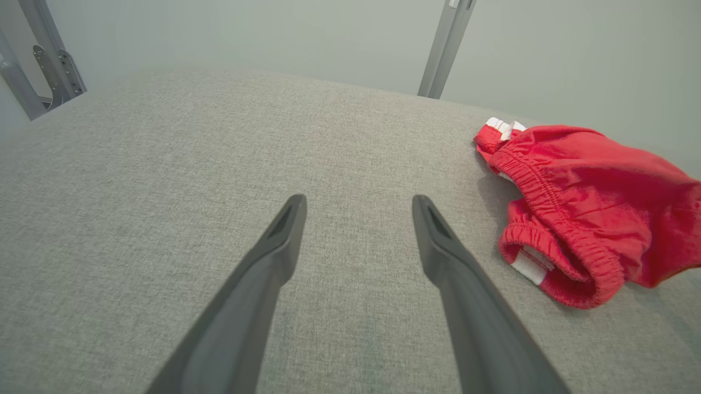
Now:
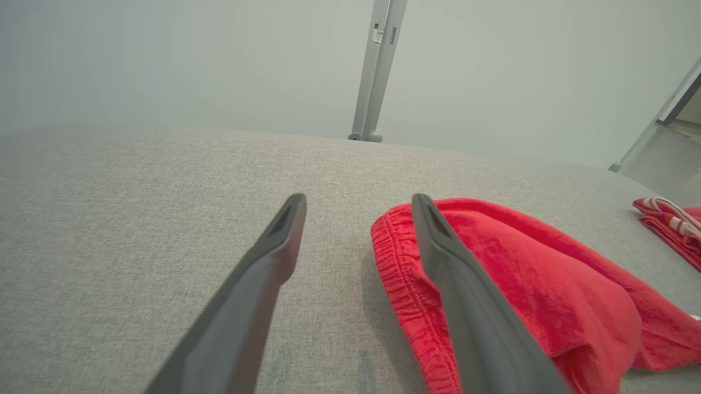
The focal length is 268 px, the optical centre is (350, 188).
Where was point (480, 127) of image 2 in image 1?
[552, 103]
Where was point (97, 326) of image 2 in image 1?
[249, 190]
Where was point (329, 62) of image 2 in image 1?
[404, 25]
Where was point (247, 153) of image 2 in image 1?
[338, 94]
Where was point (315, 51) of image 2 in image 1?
[392, 14]
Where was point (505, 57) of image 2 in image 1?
[590, 28]
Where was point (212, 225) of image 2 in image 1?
[321, 139]
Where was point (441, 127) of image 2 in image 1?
[510, 100]
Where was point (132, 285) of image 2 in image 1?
[269, 168]
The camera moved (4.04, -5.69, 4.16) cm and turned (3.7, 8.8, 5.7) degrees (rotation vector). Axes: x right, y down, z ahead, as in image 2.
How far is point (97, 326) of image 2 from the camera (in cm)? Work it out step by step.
In image 1: (249, 190)
Lens distortion: too large to triangulate
Depth by eye ≈ 14.6 cm
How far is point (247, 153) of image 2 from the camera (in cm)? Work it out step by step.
In image 1: (338, 94)
Lens distortion: small
Without the rotation = (338, 94) rotated by (-3.7, -8.8, -5.7) degrees = (288, 115)
Disparity in x = 288 − 247 = 41 px
Pixels from centre = 288 − 350 = -62 px
Depth = (focal length × move right − pixels from centre × move ahead) ÷ disparity = (268 × 4.04 − (-62) × 4.16) ÷ 41 = (1082.72 − (-257.92)) ÷ 41 = 1340.64 ÷ 41 = 32.7 cm
